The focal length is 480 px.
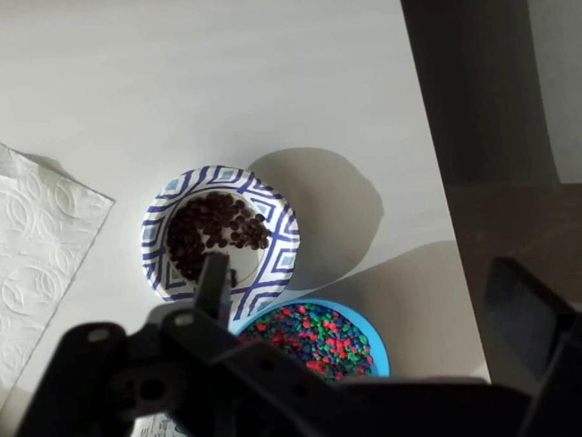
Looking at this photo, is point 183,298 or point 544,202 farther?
point 544,202

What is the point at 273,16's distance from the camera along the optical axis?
1.500 ft

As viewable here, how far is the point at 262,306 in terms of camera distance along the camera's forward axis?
462mm

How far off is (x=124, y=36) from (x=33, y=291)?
252mm

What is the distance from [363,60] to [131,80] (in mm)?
227

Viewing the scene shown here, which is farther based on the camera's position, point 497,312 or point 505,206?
point 505,206

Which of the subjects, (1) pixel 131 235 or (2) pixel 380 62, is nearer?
(1) pixel 131 235

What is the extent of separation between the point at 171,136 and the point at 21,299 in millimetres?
209

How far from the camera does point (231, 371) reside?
89 mm

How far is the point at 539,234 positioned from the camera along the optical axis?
156.7cm

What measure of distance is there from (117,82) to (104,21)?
54 millimetres

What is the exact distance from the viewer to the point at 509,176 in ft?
2.37

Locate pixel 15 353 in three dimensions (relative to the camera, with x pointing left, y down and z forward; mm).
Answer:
(265, 130, 444)

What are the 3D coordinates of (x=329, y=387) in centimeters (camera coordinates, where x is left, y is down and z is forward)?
(-0.7, 3.1, 8.6)

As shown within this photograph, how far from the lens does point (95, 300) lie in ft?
1.50

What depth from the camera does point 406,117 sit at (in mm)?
507

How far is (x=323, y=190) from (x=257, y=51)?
0.498 feet

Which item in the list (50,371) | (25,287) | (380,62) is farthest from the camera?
(380,62)

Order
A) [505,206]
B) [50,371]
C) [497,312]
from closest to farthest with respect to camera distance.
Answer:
[50,371] → [497,312] → [505,206]

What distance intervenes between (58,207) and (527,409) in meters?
0.43

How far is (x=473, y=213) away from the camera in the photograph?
150.1cm

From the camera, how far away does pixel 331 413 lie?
0.251ft

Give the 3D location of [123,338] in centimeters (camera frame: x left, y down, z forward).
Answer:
(3.8, 2.7, 10.7)
